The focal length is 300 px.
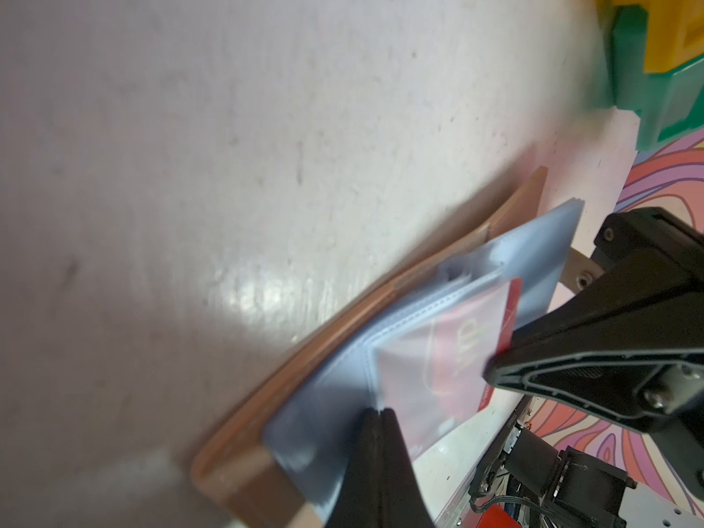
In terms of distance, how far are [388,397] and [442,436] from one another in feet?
0.206

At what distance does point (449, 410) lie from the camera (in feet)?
0.439

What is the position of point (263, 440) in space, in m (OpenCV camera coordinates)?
(-0.021, 0.040, 0.073)

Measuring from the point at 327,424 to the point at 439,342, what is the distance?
0.047 m

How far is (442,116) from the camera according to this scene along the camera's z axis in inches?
2.86

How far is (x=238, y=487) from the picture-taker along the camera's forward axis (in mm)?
72

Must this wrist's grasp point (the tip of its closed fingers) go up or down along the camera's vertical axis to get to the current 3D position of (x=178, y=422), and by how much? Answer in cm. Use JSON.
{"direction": "up", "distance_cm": 2.2}

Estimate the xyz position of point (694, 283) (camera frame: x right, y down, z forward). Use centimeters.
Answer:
(13.4, 0.7, 10.4)

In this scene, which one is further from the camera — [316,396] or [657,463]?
[657,463]

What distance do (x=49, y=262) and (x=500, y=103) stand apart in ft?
0.358

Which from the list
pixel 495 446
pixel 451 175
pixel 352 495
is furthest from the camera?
pixel 495 446

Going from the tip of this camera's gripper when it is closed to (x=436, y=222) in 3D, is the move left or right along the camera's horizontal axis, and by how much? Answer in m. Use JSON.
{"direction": "right", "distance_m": 0.020}

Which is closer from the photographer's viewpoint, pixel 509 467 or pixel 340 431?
pixel 340 431

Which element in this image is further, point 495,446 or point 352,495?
point 495,446

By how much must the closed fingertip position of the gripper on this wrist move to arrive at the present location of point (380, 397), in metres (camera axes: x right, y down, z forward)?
(0.003, -0.009, 0.002)

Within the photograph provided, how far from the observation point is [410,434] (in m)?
0.122

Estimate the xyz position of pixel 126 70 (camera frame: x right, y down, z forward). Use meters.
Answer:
(-0.026, -0.021, 0.036)

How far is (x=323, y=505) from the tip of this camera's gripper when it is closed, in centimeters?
2.7

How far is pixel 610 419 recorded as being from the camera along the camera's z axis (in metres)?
0.125

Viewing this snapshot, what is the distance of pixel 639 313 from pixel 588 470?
0.374 metres

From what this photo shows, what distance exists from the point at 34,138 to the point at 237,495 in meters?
0.074

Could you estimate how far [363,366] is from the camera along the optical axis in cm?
8.6

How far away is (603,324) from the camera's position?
10.7 cm

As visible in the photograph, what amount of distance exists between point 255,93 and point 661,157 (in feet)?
2.356

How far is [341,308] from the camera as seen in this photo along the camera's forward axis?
7.7cm

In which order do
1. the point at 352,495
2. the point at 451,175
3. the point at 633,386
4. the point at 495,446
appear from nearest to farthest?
the point at 352,495 → the point at 451,175 → the point at 633,386 → the point at 495,446

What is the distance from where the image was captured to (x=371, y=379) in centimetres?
9.1
